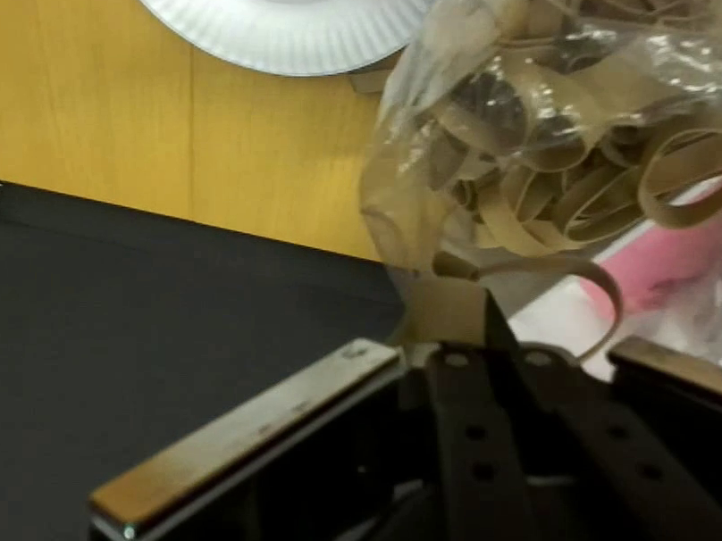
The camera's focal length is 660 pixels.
Taking depth into account, pixel (220,62) and the plate at (267,38) are 4.7 cm apart.
Seen from the camera, pixel (72,15) lies at a depth of 43.0 cm.
A string stretched from pixel (92,10) to pixel (106,127) would measure 9.7 cm.
Between pixel (222,212) and the plate at (267,38), the one closer to the camera is the plate at (267,38).
